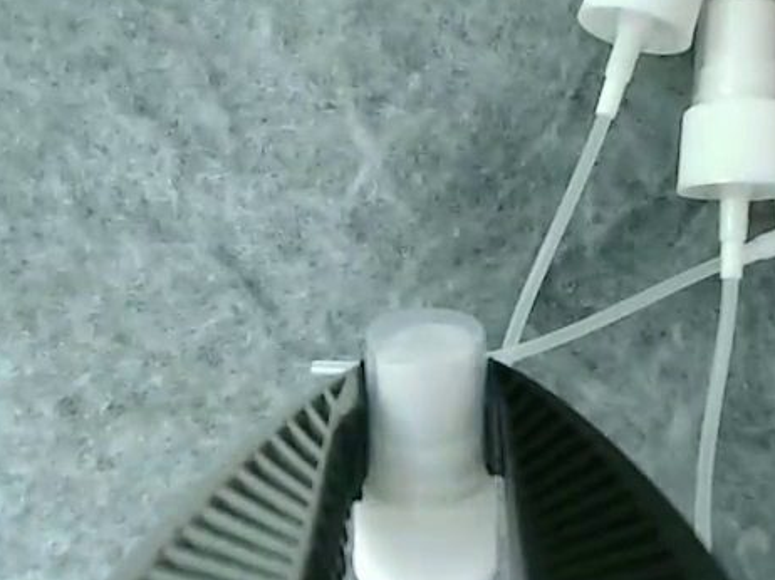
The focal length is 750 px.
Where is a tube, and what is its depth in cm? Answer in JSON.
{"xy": [601, 124], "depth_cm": 16.4}
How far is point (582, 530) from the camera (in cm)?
9.0
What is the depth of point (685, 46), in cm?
15.4
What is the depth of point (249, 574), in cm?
8.5
